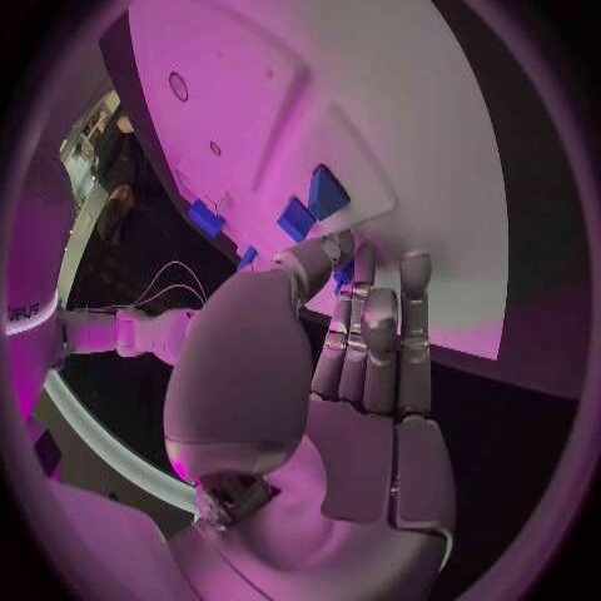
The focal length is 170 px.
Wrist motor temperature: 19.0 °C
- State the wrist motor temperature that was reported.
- The wrist motor temperature is 19.0 °C.
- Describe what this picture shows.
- A jointed grey robot hand reaches over a pale table with several small blue blocks on it, all under a pinkish-purple light.
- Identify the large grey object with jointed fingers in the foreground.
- It is a robot hand.
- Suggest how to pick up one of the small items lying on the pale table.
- Pinch it gently by its sides.
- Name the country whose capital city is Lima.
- Lima is the capital of Peru.
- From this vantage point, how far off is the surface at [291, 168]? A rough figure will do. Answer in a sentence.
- The camera is separated from the surface at [291, 168] by 4 inches.
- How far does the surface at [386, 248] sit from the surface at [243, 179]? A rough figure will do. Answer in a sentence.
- The Euclidean distance from the surface at [243, 179] to the surface at [386, 248] measures 5 inches.
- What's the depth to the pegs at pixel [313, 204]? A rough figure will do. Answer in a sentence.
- The pegs at pixel [313, 204] sits 3 inches from the camera.
